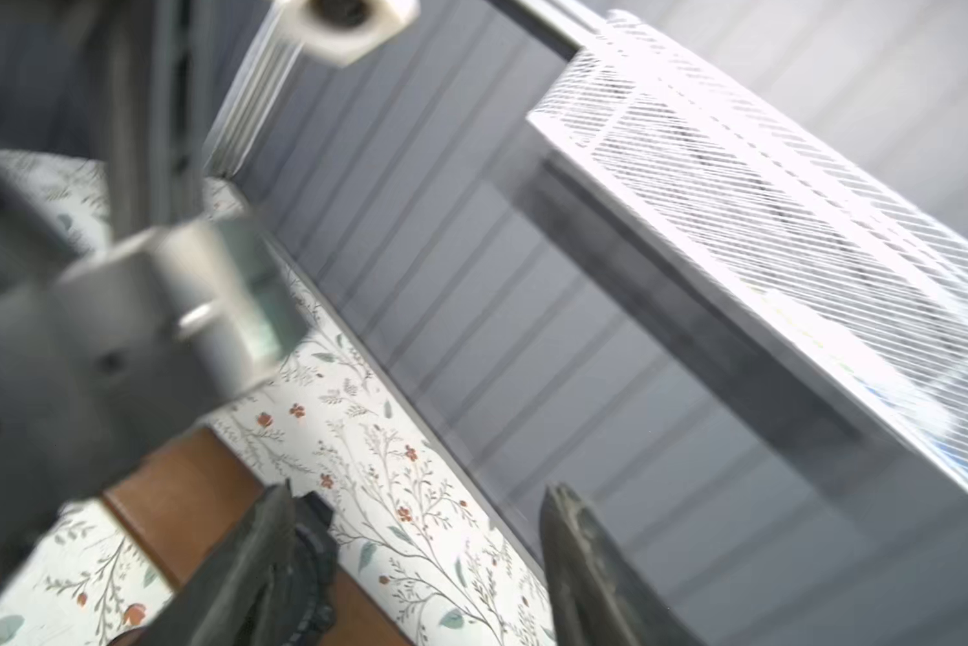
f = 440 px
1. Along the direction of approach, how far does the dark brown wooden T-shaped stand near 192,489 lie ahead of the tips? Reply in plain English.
Roughly 62 mm ahead of the tips.
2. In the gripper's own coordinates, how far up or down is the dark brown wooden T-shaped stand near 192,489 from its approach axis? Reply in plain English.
Go 77 mm down.
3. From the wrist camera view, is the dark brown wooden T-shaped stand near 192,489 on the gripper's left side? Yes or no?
yes
